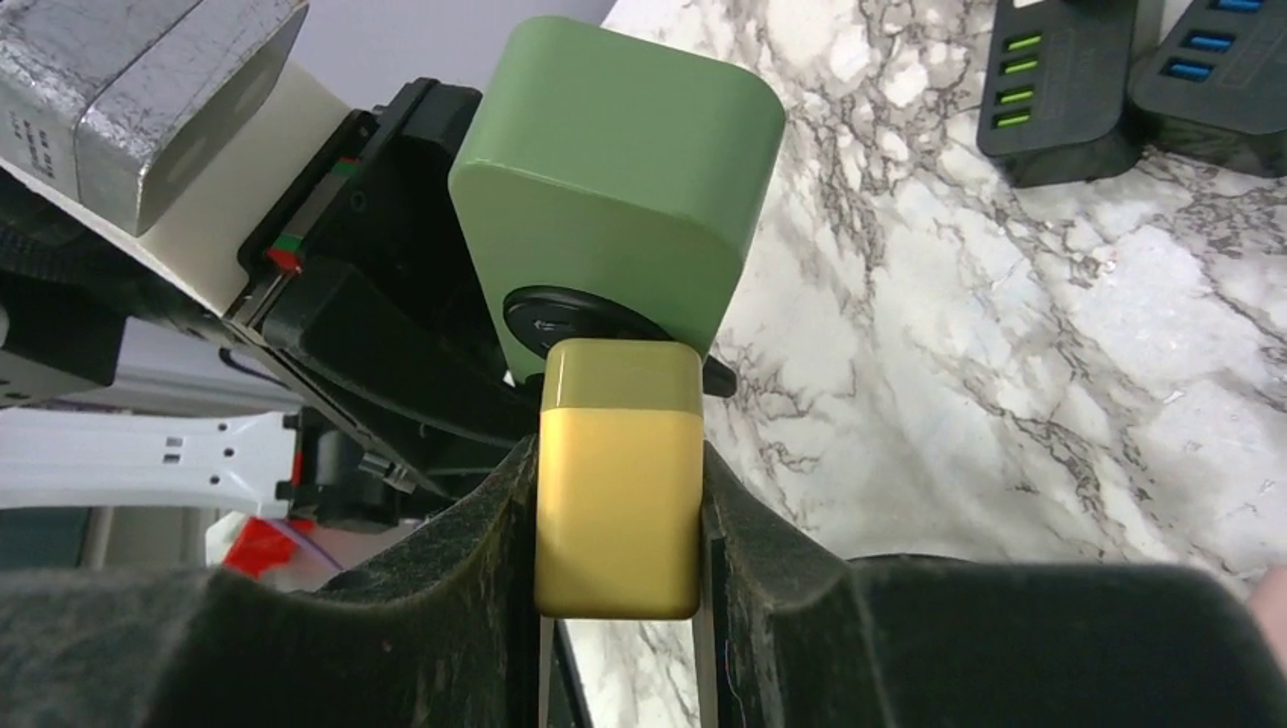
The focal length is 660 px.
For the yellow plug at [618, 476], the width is 2.8 centimeters.
